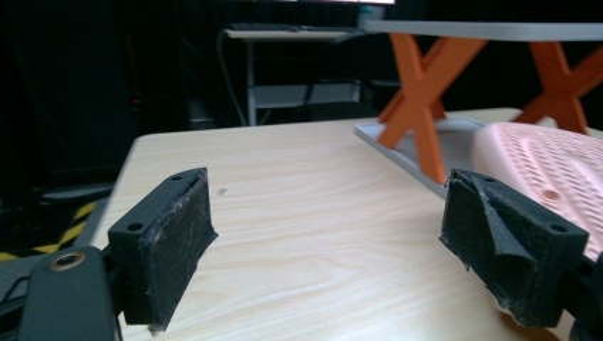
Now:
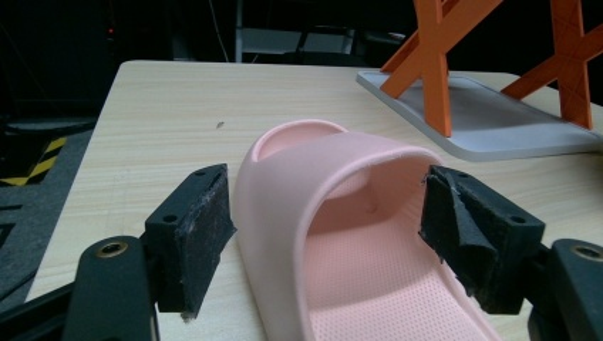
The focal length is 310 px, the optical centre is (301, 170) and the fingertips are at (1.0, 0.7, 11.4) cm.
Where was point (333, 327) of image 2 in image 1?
out of view
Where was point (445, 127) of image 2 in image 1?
[438, 174]
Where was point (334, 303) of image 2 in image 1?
out of view
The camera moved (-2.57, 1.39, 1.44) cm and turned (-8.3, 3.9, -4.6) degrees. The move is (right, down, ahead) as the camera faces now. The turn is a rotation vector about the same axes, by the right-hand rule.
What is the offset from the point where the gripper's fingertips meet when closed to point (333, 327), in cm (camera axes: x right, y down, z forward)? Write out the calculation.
Same point in image 1: out of view, so can't triangulate
Estimated depth ≈ 13.7 cm
Right of the camera = (x − centre x) × depth / focal length = (333 − 301) × 13.7 / 310 = 1.4 cm
Down from the camera = (y − centre y) × depth / focal length = (327 − 170) × 13.7 / 310 = 6.9 cm
From the fingertips = (right, down, depth) − fingertips = (1.4, 6.9, 13.7) − (1.0, 0.7, 11.4) = (0.4, 6.2, 2.3) cm
If I closed now, would that point be between the fingertips? no
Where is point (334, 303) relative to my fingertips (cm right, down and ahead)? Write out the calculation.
Same point in image 1: out of view, so can't triangulate
Estimated depth ≈ 15.0 cm
Right of the camera = (x − centre x) × depth / focal length = (334 − 301) × 15.0 / 310 = 1.6 cm
Down from the camera = (y − centre y) × depth / focal length = (303 − 170) × 15.0 / 310 = 6.4 cm
From the fingertips = (right, down, depth) − fingertips = (1.6, 6.4, 15.0) − (1.0, 0.7, 11.4) = (0.6, 5.7, 3.6) cm
If I closed now, would that point be between the fingertips? no
